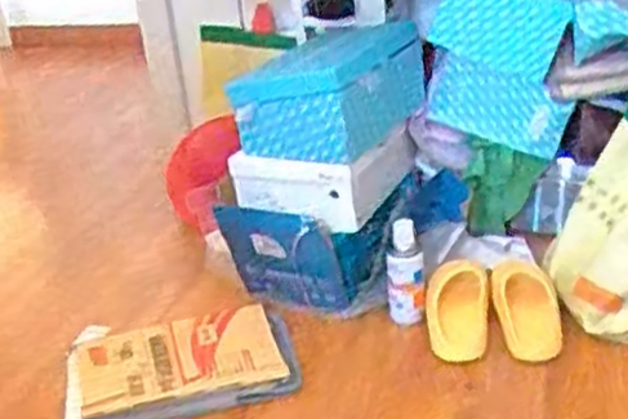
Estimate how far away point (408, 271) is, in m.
1.54
